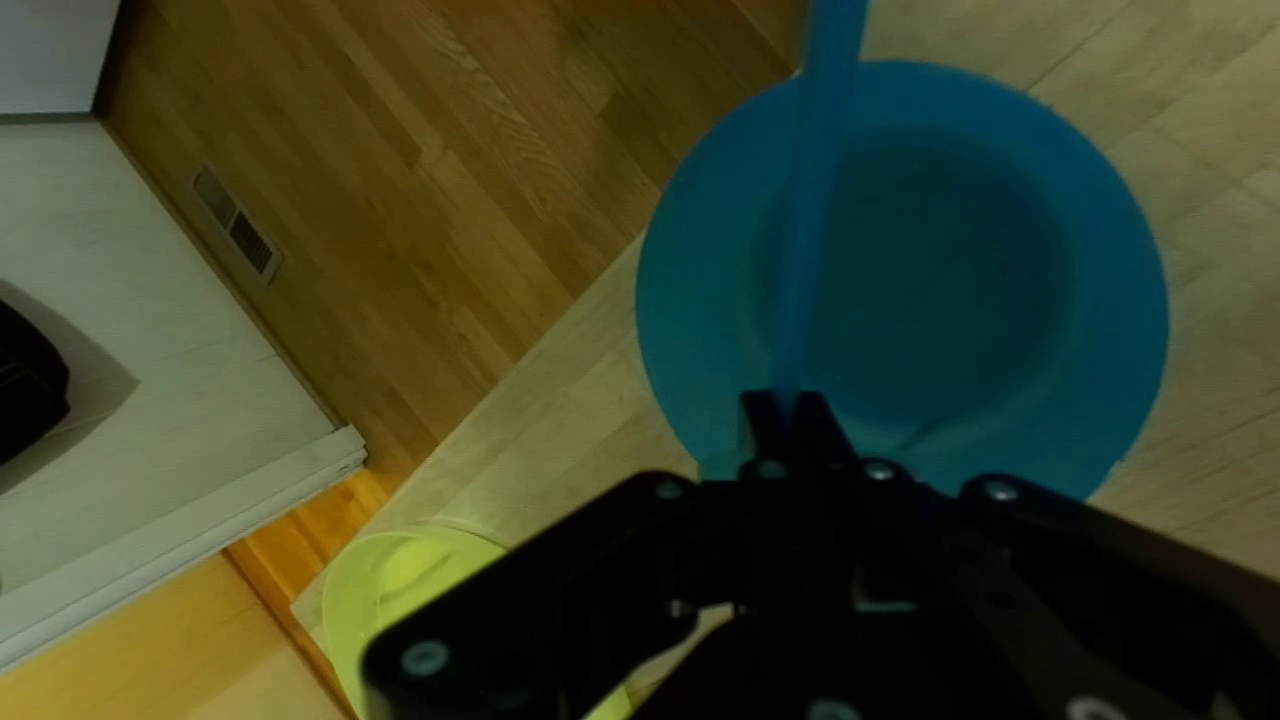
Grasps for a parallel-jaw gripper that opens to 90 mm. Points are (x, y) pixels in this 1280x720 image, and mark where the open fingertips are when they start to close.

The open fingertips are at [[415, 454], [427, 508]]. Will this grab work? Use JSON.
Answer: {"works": false, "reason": "misses"}

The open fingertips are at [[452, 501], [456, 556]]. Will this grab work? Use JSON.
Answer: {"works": true}

